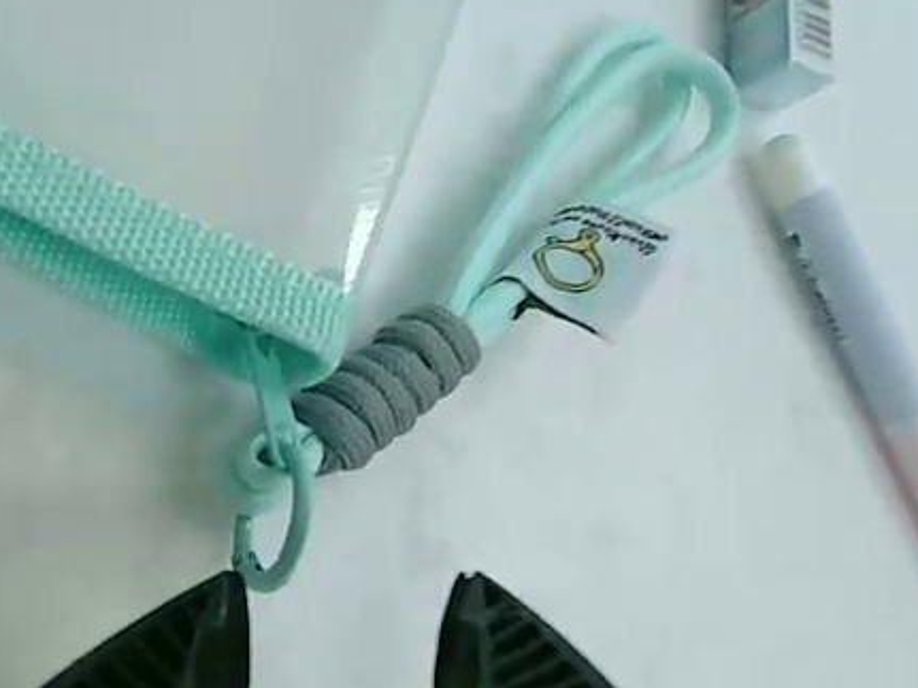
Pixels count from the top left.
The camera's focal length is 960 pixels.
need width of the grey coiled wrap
Maybe 0.6 in.
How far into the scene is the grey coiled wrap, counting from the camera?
That's 6.5 in.
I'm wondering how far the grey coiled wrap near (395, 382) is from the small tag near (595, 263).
It comes to 2.0 in.
